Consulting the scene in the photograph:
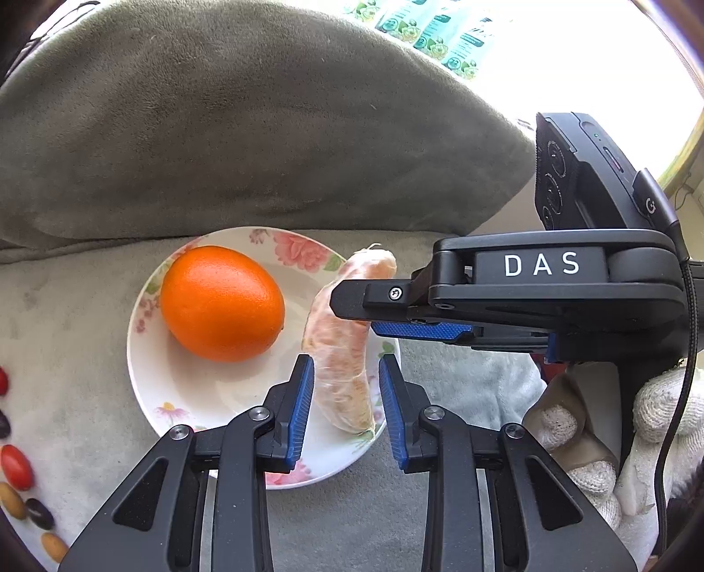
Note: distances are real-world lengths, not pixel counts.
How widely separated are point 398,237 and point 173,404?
284mm

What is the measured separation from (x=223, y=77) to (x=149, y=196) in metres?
0.104

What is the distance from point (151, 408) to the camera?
0.106 meters

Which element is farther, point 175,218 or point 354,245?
point 354,245

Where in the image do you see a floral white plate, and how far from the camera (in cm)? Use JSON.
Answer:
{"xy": [176, 387], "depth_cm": 12.9}

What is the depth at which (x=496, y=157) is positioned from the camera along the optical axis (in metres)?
0.241

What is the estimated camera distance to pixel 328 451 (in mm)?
139

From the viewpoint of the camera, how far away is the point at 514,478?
4.5cm

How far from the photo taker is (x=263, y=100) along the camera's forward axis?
13.1 cm

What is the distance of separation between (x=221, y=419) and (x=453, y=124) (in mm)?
287

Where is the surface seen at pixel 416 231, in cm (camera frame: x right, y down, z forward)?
(9.2, -8.0, 33.9)

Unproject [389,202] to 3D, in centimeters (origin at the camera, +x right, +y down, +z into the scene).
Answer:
(4.5, -9.5, 27.2)

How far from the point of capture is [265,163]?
0.589ft

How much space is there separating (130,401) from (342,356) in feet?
0.466

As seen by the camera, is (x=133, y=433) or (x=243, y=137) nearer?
(x=133, y=433)

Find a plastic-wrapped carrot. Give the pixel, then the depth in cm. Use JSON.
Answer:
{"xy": [341, 387], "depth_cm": 13.7}

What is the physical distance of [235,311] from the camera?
0.427ft

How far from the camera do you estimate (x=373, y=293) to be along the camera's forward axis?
4.12 inches

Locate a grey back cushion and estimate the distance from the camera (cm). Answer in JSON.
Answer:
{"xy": [242, 132], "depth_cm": 14.7}

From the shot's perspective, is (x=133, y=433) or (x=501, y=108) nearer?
(x=133, y=433)
